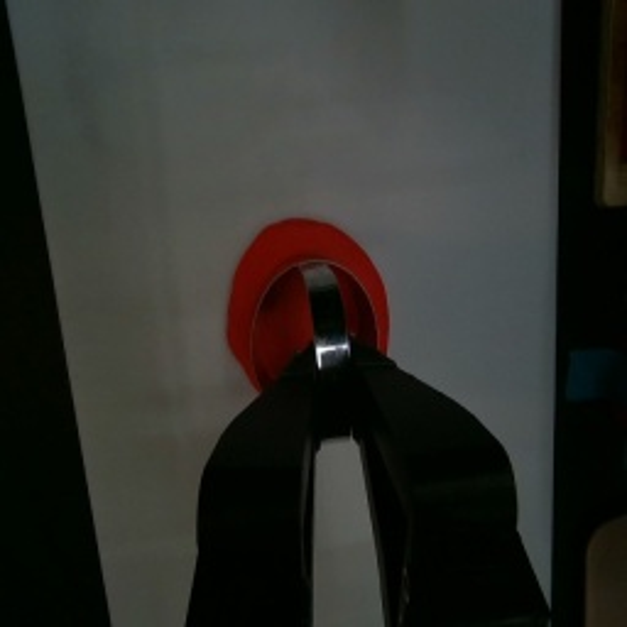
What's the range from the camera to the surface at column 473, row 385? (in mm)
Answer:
237
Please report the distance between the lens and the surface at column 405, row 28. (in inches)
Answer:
8.1
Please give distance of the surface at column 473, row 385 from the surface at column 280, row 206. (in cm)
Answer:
14.3
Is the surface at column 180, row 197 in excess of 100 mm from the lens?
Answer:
yes
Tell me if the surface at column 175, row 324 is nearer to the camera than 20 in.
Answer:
yes
